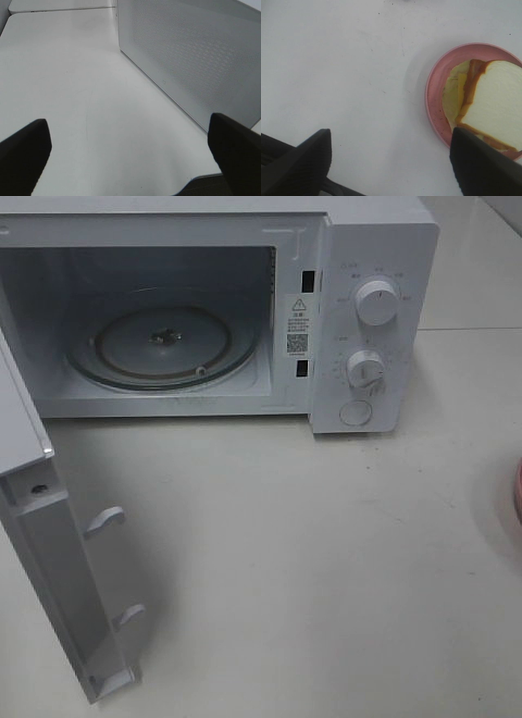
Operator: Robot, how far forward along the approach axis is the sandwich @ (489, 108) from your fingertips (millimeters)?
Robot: 187
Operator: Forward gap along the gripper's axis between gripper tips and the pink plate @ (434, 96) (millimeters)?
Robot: 233
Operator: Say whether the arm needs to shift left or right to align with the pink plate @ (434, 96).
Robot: right
